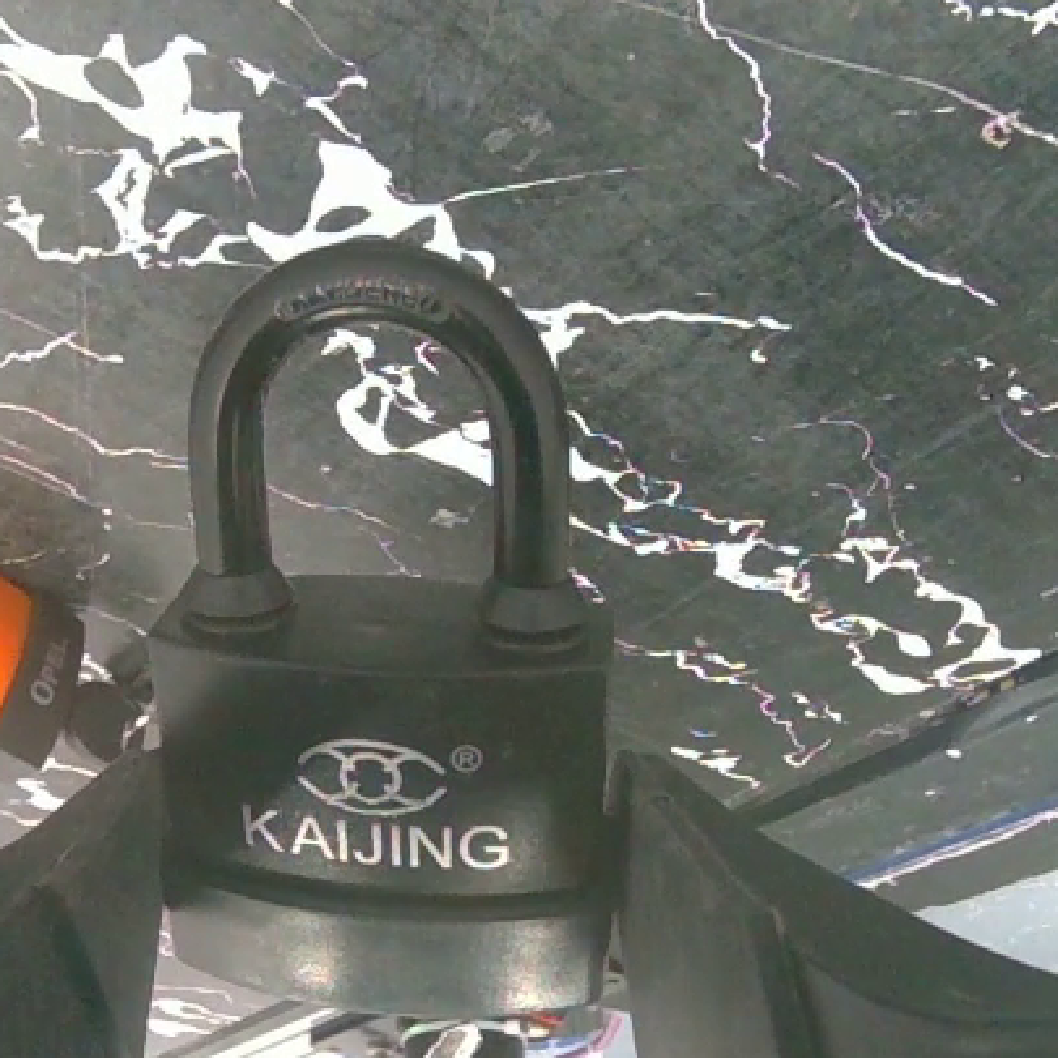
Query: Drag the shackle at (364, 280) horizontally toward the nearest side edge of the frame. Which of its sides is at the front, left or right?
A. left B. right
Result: A. left
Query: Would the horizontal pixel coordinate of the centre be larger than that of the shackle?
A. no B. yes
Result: B. yes
